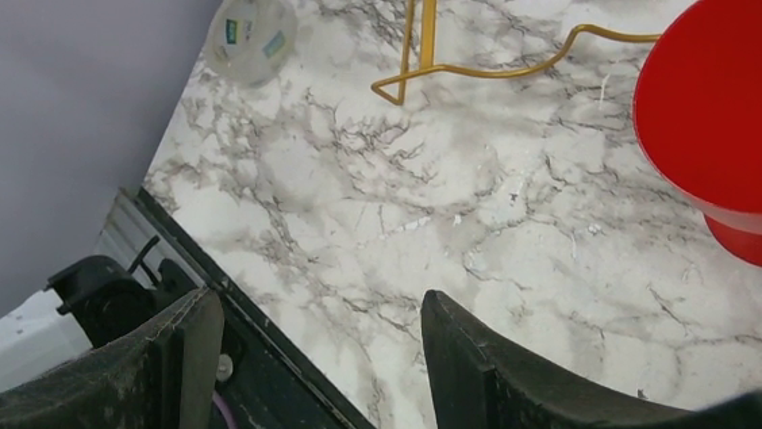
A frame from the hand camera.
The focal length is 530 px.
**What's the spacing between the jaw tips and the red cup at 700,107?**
168 mm.

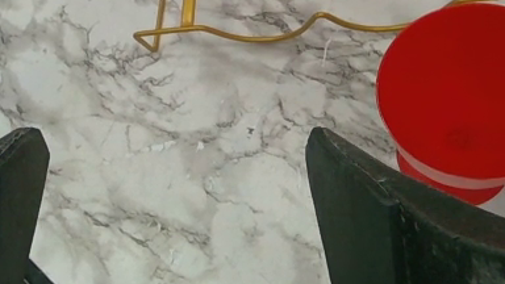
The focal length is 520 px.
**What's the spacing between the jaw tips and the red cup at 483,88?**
206 mm.

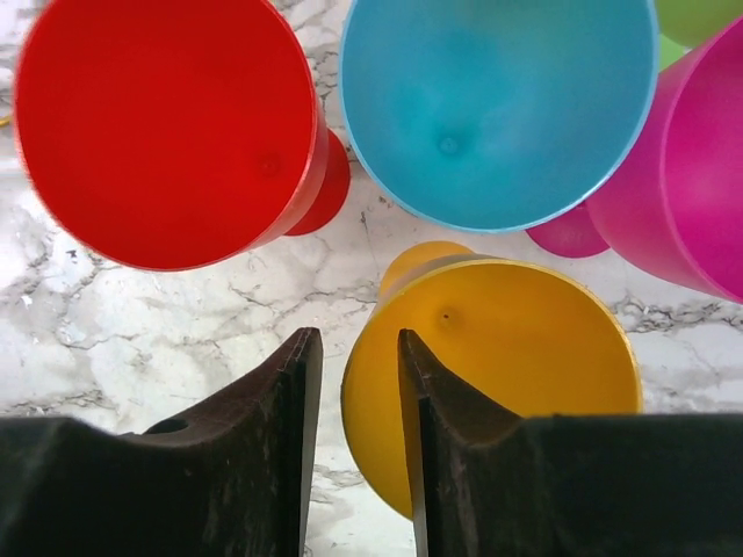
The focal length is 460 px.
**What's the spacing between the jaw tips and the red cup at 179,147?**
106 mm.

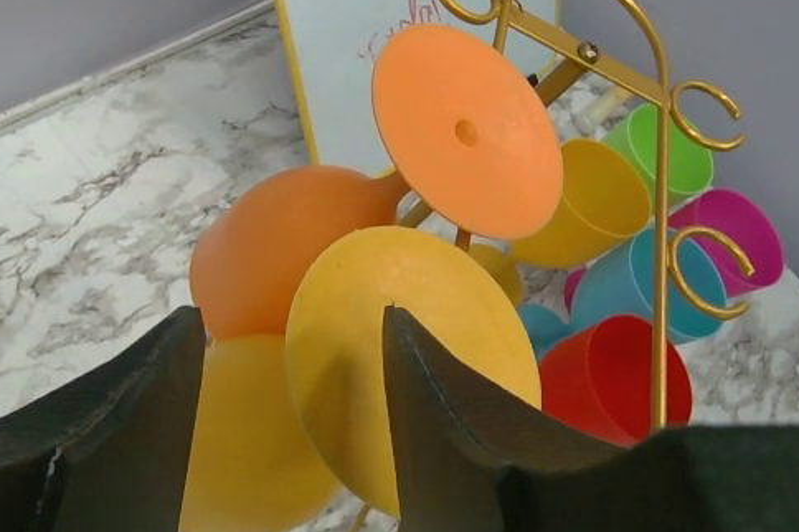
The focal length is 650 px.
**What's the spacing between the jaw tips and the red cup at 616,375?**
388 mm.

